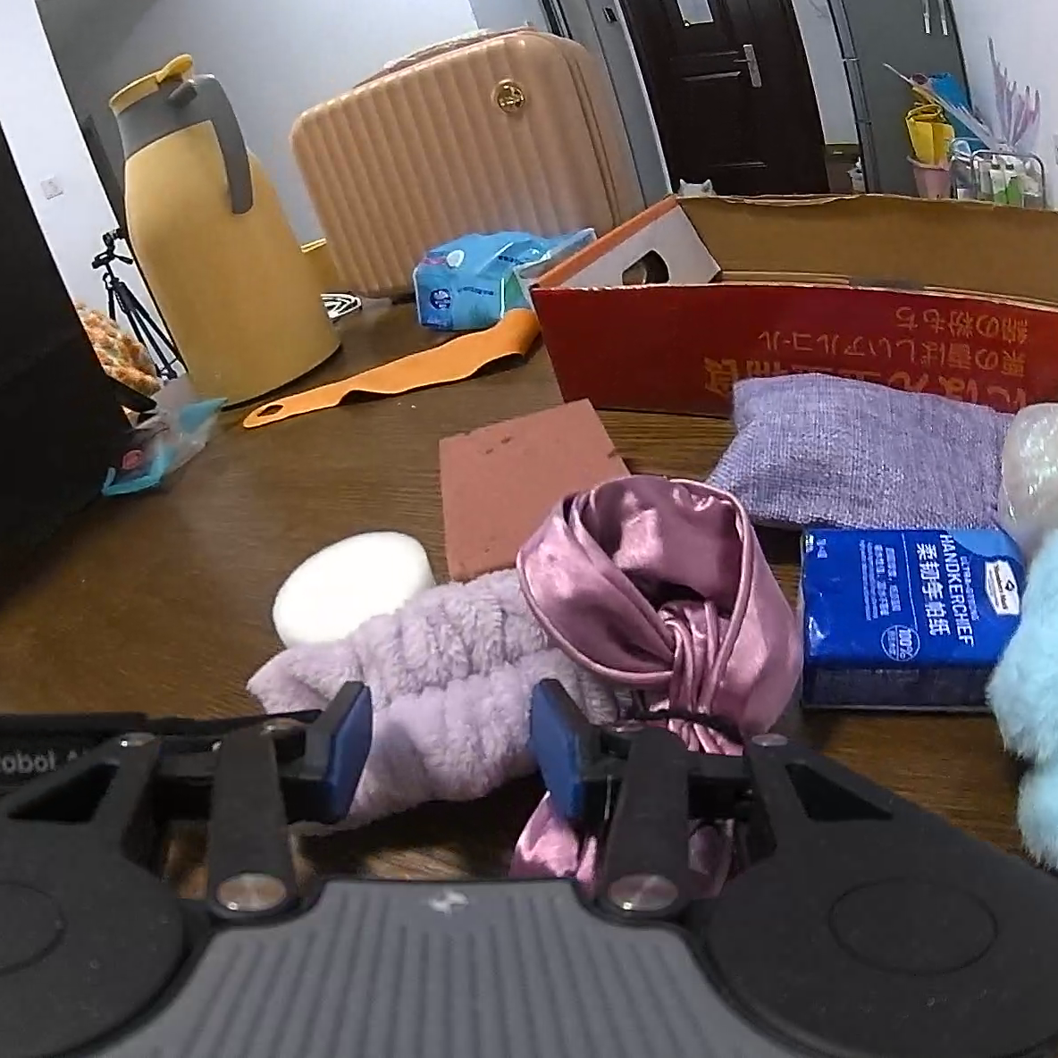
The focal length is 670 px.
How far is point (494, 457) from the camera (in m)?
0.27
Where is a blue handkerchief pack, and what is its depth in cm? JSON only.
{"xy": [904, 601], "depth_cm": 15.3}
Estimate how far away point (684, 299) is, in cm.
27.3
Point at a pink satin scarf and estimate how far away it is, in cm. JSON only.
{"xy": [644, 575], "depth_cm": 14.4}
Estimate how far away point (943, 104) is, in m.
1.48
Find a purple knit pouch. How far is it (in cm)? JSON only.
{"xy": [858, 450], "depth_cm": 19.6}
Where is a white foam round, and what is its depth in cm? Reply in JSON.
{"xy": [351, 585], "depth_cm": 23.0}
